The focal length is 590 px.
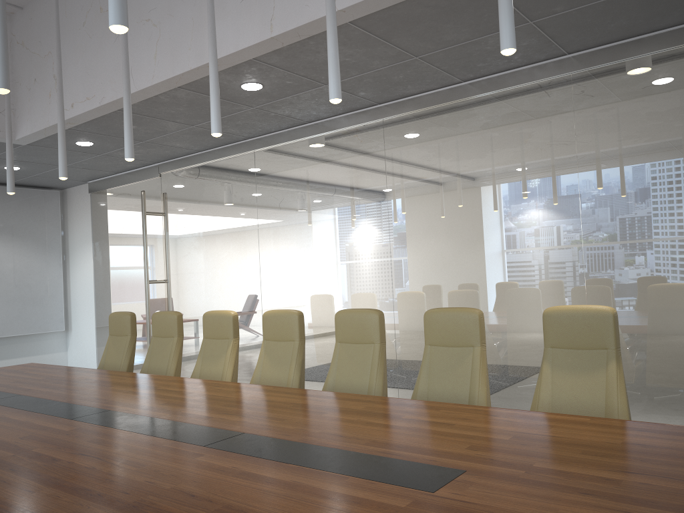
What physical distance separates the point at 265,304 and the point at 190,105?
2676 millimetres

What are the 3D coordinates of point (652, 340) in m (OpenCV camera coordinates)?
(2.55, 0.69, 4.86)

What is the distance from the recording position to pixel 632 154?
16.2ft

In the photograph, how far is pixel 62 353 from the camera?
10.6m

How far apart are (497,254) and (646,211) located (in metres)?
1.34

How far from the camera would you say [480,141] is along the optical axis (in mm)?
5770

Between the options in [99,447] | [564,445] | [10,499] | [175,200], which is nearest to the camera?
[10,499]

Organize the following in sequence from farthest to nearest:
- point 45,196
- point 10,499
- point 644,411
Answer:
point 45,196
point 644,411
point 10,499

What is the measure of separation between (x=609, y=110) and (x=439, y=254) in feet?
6.68

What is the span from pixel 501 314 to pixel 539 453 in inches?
131

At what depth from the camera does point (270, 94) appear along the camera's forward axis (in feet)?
19.3

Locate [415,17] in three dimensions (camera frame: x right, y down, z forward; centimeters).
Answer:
(53, -173, 428)

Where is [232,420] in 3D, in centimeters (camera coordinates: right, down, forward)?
(-60, 90, 327)

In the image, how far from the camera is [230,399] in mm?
3874

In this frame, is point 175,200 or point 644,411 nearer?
point 644,411

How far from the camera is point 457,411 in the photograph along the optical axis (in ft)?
10.5

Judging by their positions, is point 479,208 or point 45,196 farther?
point 45,196

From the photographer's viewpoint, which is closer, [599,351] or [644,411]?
[599,351]

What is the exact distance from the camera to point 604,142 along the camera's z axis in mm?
5080

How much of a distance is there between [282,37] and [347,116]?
229 centimetres

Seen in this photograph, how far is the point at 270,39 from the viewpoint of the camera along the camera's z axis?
4520 millimetres

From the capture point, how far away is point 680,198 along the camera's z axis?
4730 millimetres

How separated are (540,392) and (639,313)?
184cm
